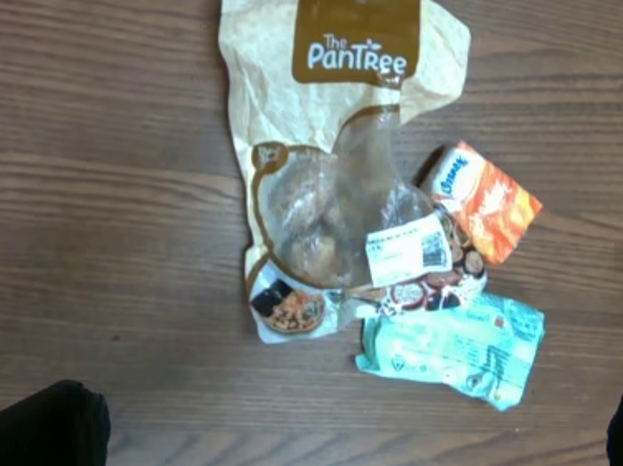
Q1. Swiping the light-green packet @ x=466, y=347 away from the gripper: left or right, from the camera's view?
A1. right

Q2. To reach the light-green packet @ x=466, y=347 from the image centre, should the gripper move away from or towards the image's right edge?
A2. towards

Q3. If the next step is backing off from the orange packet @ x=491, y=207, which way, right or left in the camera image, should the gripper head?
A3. left

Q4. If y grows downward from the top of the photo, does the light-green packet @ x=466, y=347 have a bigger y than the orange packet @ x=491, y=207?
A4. yes

